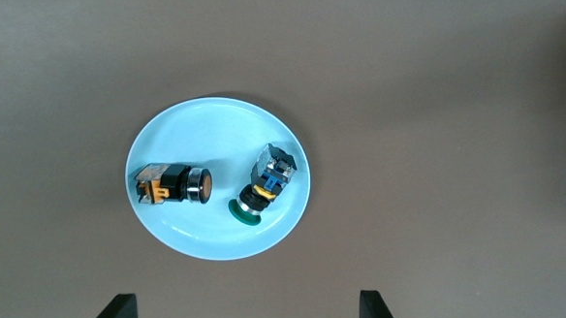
Can you confirm the jaws are lined up with the light blue plate at (218, 134) to within 34 mm? (Y/N) N
